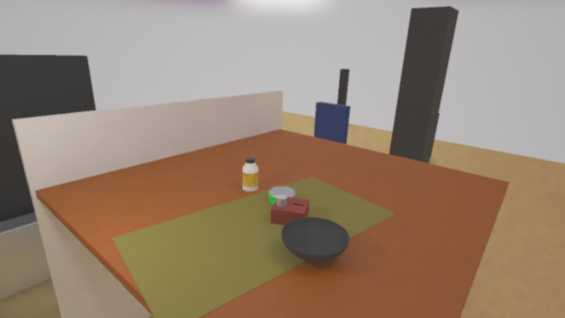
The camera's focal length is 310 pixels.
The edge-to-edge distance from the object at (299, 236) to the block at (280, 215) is 2.4 centimeters.
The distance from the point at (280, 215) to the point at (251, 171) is 23.8 centimeters.
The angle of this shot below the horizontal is 19°.
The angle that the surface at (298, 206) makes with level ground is 1°.
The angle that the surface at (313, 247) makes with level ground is 0°.
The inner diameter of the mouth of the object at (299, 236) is 15.7 centimeters.
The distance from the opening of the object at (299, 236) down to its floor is 4.5 centimeters.
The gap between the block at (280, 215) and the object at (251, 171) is 15.0 centimeters.
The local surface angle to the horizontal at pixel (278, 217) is 90°.
